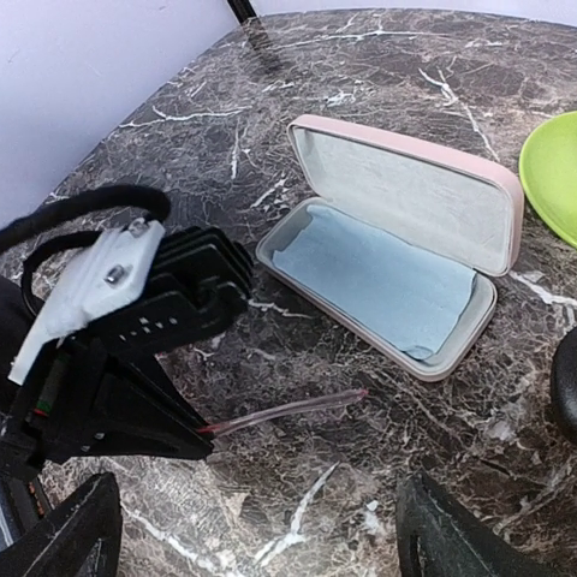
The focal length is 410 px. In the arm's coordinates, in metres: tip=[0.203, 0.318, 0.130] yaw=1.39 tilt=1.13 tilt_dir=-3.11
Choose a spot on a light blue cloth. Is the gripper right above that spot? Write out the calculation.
Light blue cloth: pixel (408, 293)
Spot straight below the gripper: (356, 523)
Error right in the picture ~ 0.048 m
Error up in the picture ~ 0.126 m
Picture right, in the arm's axes = (cos(yaw), sin(yaw)) = (cos(1.39), sin(1.39)) = (0.180, 0.984)
Picture up, in the arm's axes = (-sin(yaw), cos(yaw)) = (-0.984, 0.180)
Move = error right * picture right + error up * picture up = 0.048 * (0.180, 0.984) + 0.126 * (-0.984, 0.180) = (-0.115, 0.070) m
Goal = tip + move = (0.203, 0.318) + (-0.115, 0.070) = (0.088, 0.388) m
Length of the move = sqrt((-0.115)**2 + 0.070**2) = 0.135 m
Lined up (within 0.02 m)? 0.135 >= 0.02, so no
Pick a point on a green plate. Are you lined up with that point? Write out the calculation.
Green plate: pixel (563, 191)
Spot straight below the gripper: (356, 523)
Error right in the picture ~ 0.175 m
Error up in the picture ~ 0.169 m
Picture right, in the arm's axes = (cos(yaw), sin(yaw)) = (cos(1.39), sin(1.39)) = (0.180, 0.984)
Picture up, in the arm's axes = (-sin(yaw), cos(yaw)) = (-0.984, 0.180)
Move = error right * picture right + error up * picture up = 0.175 * (0.180, 0.984) + 0.169 * (-0.984, 0.180) = (-0.135, 0.203) m
Goal = tip + move = (0.203, 0.318) + (-0.135, 0.203) = (0.068, 0.521) m
Length of the move = sqrt((-0.135)**2 + 0.203**2) = 0.244 m
Lined up (within 0.02 m)? 0.244 >= 0.02, so no
